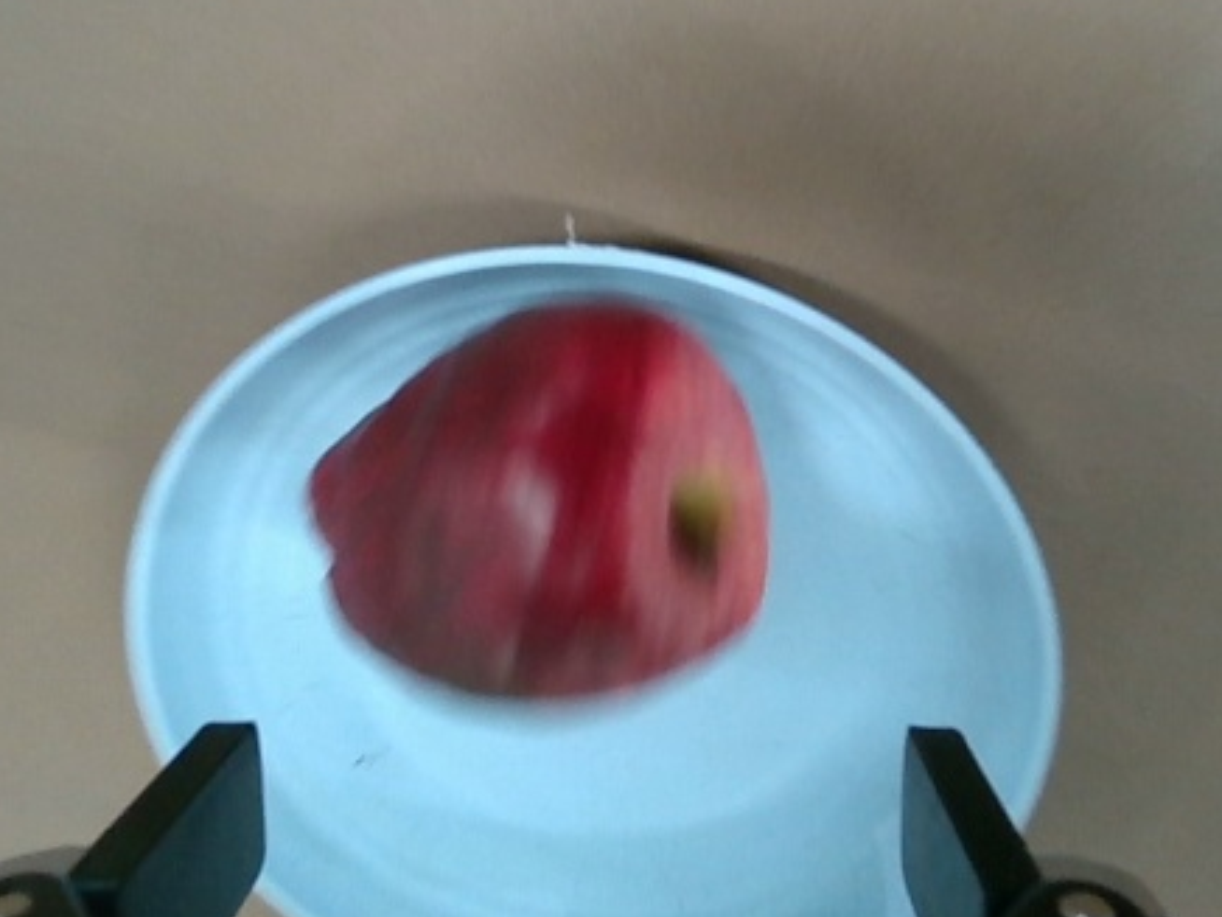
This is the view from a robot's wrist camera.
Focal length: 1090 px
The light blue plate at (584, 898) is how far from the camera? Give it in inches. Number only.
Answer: 10.7
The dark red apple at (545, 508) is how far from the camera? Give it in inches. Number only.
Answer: 6.2
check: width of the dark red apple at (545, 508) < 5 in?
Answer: Yes
